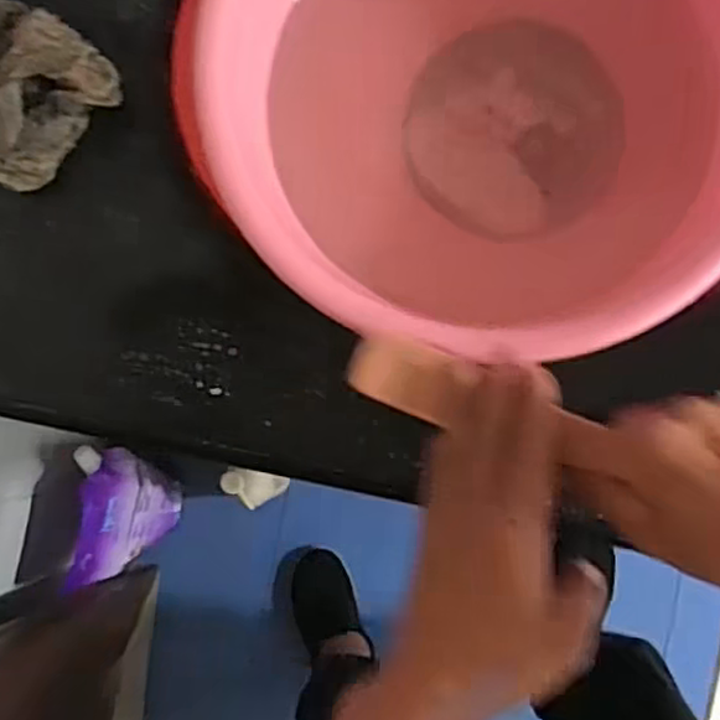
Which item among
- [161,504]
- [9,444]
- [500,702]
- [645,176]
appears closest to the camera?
[500,702]

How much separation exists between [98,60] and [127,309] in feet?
0.477

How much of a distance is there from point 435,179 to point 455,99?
0.057m

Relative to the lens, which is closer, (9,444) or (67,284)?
(67,284)

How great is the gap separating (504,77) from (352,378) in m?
0.262

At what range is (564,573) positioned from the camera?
0.420 m

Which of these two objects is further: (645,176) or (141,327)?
(645,176)

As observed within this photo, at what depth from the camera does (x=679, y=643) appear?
3.647 feet

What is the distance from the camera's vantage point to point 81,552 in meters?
1.043

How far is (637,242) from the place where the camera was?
552 millimetres

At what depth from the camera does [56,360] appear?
518 millimetres

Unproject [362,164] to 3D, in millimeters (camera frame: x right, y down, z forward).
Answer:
(1, -140, 590)

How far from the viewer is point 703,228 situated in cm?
47.8

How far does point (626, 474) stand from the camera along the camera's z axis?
0.376 m

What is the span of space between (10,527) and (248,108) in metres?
0.752

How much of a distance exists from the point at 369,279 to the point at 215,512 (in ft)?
2.496

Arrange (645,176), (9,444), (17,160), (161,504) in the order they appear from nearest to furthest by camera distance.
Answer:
(17,160) < (645,176) < (9,444) < (161,504)

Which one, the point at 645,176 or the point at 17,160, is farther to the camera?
the point at 645,176

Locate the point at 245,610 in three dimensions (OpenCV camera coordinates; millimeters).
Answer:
(-176, 385, 1254)

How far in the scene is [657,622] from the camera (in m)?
1.131

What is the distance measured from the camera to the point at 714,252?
461mm

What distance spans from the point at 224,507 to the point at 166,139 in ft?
2.745

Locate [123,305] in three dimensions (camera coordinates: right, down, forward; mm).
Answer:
(-146, -33, 507)
